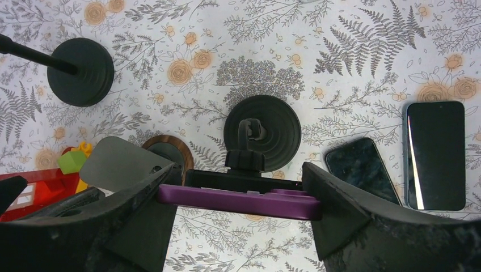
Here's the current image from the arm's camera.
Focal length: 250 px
Operator: left or right of the gripper, the black ball-jointed phone stand near x=79, y=62?
Robot: left
Operator: how far forward must the claw go to be level with the black ball-jointed phone stand near x=79, y=62
Measure in centimeters.
Robot: 26.1cm
